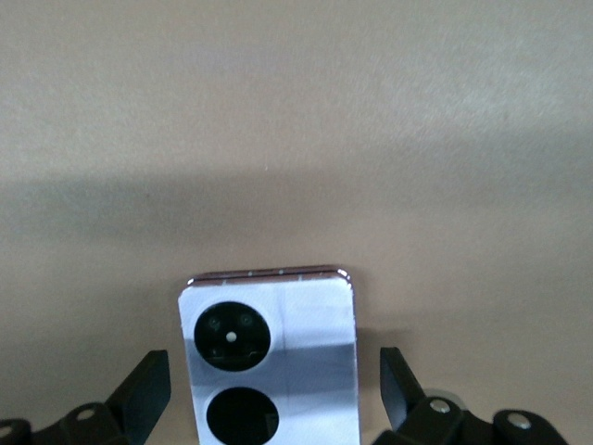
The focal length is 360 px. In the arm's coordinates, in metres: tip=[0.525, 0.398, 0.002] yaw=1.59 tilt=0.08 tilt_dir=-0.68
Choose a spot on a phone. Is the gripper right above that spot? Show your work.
Phone: pixel (269, 367)
Where the gripper would land: (275, 354)
Error right in the picture ~ -0.001 m
Error up in the picture ~ 0.003 m
Picture right, in the arm's axes = (cos(yaw), sin(yaw)) = (cos(1.59), sin(1.59)) = (-0.019, 1.000)
Picture up, in the arm's axes = (-sin(yaw), cos(yaw)) = (-1.000, -0.019)
Move = error right * picture right + error up * picture up = -0.001 * (-0.019, 1.000) + 0.003 * (-1.000, -0.019) = (-0.003, -0.001) m
New position = tip + move = (0.525, 0.398) + (-0.003, -0.001) = (0.522, 0.397) m
Distance to move = sqrt((-0.003)**2 + (-0.001)**2) = 0.003 m
Lined up (within 0.02 m)? 0.003 < 0.02, so yes
